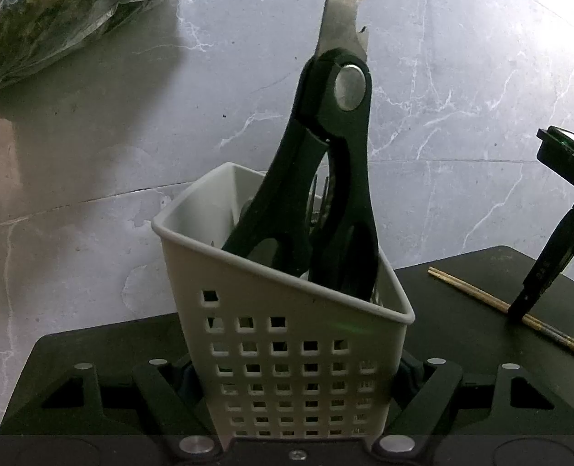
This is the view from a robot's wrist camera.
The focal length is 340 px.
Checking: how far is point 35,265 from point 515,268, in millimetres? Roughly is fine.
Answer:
About 612 millimetres.
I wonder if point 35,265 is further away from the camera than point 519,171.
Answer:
No.
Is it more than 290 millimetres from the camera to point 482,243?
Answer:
Yes.
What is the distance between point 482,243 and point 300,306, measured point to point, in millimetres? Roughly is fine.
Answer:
About 484 millimetres.
